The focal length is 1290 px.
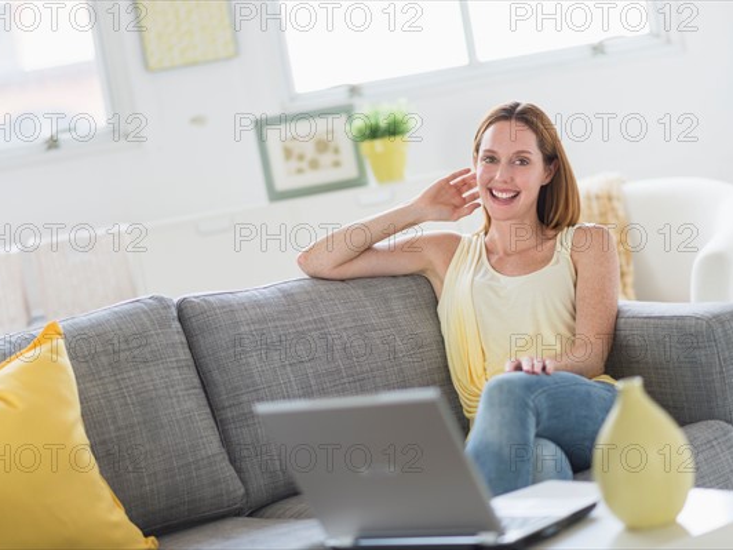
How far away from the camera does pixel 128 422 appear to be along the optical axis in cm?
245

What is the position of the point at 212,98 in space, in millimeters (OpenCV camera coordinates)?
(-578, -663, 4845)

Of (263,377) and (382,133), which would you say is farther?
(382,133)

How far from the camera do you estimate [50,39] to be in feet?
16.0

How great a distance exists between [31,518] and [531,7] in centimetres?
351

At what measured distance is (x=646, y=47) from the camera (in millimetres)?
5072

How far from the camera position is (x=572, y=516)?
178 centimetres

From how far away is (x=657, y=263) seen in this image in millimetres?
4100

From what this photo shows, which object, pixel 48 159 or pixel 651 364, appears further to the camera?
pixel 48 159

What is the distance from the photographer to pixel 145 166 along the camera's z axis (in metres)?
4.84

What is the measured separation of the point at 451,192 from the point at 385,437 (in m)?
1.36

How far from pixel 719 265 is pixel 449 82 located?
6.04 ft

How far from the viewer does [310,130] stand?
15.0 ft

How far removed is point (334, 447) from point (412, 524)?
0.16 meters

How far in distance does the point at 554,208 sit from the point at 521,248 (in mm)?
117

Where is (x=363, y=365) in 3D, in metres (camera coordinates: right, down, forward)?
(-0.01, 0.19, 2.72)

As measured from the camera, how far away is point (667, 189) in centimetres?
411

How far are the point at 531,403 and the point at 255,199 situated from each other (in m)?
2.75

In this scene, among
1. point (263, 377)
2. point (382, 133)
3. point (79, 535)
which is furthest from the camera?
point (382, 133)

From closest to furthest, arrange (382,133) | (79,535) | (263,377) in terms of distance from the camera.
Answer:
(79,535) → (263,377) → (382,133)

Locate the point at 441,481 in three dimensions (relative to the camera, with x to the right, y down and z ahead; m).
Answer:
(0.10, 0.27, 1.68)

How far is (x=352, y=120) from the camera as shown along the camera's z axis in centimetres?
460

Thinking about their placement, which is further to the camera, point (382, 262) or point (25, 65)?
point (25, 65)
